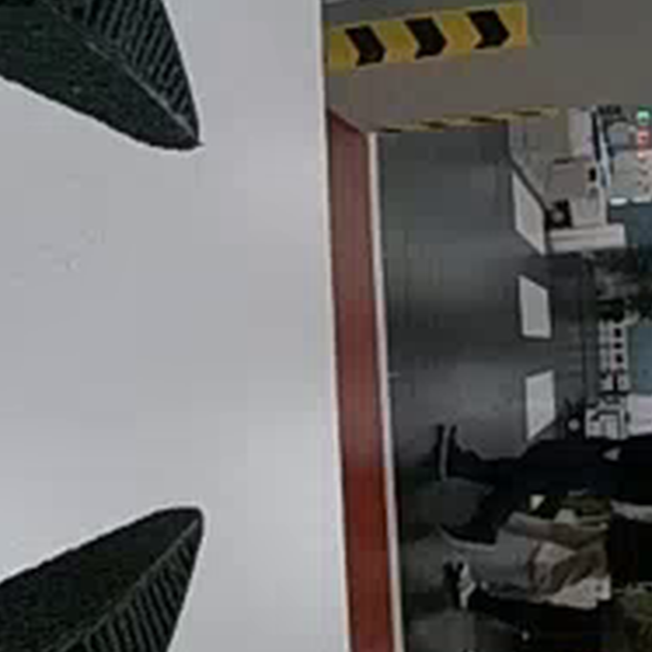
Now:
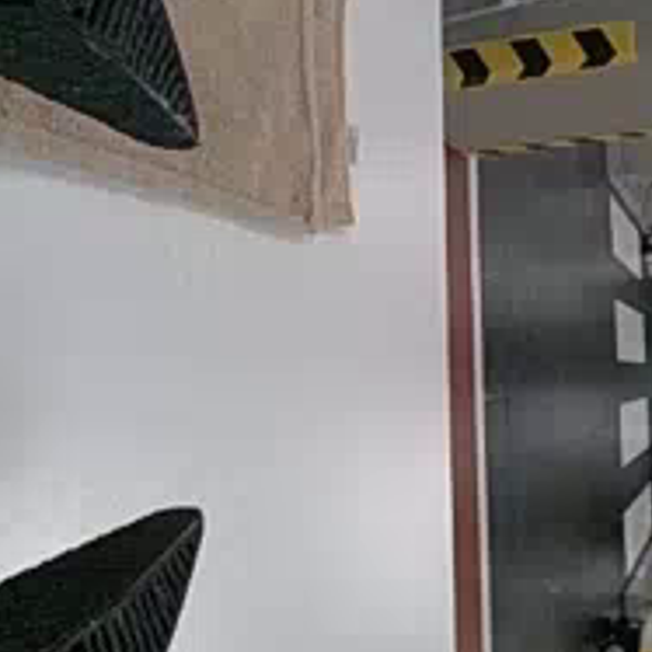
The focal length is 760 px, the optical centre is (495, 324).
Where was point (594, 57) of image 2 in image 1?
[489, 38]
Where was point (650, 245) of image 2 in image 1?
[553, 221]
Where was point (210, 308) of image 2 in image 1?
[93, 295]
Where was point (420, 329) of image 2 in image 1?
[304, 309]
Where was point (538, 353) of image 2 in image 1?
[442, 329]
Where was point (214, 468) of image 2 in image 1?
[101, 442]
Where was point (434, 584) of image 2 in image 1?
[323, 546]
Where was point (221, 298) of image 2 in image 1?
[103, 285]
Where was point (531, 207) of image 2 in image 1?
[433, 185]
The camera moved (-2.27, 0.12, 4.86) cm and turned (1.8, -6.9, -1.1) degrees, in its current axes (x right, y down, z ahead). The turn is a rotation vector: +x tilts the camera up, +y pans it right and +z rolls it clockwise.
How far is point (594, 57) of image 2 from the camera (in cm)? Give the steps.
Match in image 1: (489, 38)
Lens distortion: small
With the camera's turn undone = (489, 38) rotated by (-1.8, 6.9, 1.1) degrees = (586, 64)
Parallax in x = 586 − 594 = -8 px, too small to triangulate
Estimated depth ≈ 218.1 cm
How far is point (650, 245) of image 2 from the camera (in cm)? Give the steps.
Match in image 1: (553, 221)
Lens distortion: small
With the camera's turn undone = (553, 221) rotated by (-1.8, 6.9, 1.1) degrees = (648, 246)
Parallax in x = 648 − 650 = -2 px, too small to triangulate
Estimated depth ≈ 886.9 cm
